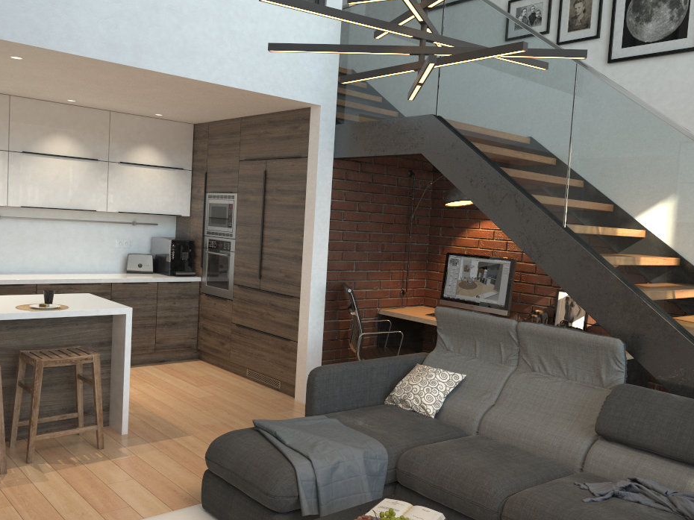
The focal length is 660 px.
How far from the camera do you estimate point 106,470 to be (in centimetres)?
378

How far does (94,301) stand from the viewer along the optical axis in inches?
180

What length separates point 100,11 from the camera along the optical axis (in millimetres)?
4082

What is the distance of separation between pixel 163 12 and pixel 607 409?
359cm

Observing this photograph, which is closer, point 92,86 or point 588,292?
point 588,292

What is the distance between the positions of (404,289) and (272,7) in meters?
2.65

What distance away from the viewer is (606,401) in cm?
327

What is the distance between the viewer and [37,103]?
5.83 meters

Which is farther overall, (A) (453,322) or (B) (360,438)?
(A) (453,322)

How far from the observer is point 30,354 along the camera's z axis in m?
3.98

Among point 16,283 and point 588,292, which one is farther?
point 16,283

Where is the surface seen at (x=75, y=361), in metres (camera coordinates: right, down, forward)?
(-1.62, 0.61, 3.97)

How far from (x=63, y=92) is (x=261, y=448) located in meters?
3.70

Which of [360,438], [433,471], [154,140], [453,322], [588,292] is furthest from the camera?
[154,140]

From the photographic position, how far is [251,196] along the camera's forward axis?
236 inches

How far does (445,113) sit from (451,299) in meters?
1.81

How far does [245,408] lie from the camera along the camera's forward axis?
5157mm

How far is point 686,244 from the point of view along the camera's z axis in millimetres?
3316

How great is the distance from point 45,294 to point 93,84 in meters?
1.69

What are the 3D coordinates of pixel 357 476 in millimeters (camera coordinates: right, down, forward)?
(46, 994, 3025)

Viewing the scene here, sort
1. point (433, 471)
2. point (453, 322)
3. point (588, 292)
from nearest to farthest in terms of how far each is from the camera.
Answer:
point (433, 471)
point (588, 292)
point (453, 322)

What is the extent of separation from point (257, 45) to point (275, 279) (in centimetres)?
193

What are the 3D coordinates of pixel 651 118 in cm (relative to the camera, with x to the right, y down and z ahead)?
(159, -74, 346)
